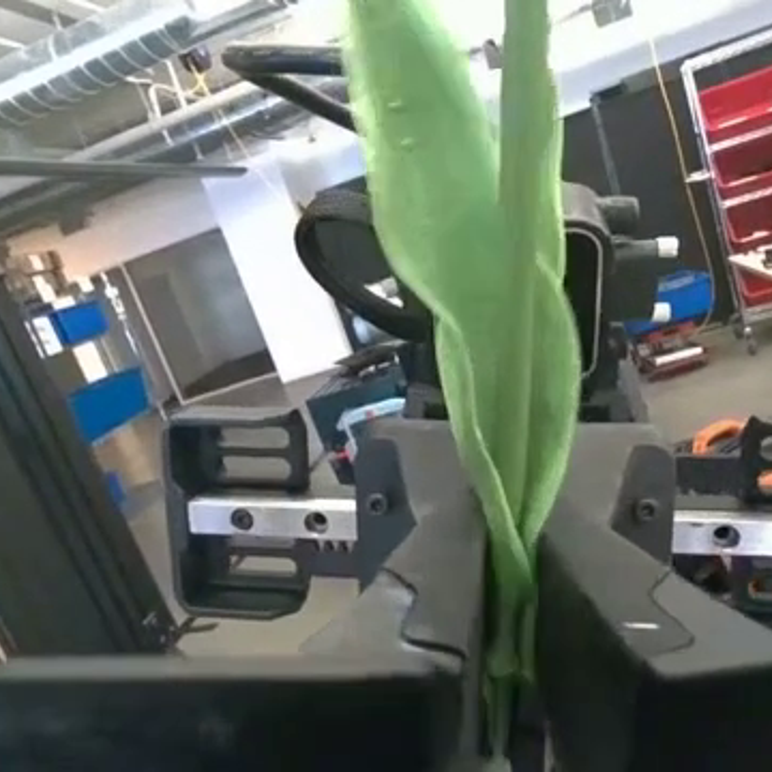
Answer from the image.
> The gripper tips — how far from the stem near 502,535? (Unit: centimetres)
The fingertips are 2cm from the stem near 502,535.
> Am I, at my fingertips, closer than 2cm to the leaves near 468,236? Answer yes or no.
no
